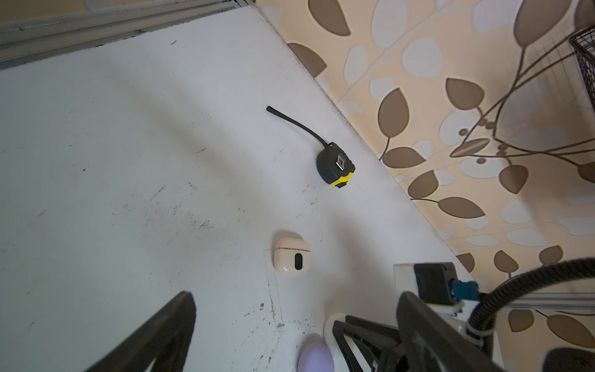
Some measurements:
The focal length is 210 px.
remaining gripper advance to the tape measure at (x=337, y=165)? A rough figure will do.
0.28 meters.

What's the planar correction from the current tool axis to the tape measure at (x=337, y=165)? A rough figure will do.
Right: 0.07 meters / down: 0.05 meters.

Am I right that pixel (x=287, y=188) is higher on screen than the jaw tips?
Yes.

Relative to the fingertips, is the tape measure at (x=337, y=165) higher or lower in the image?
Higher.

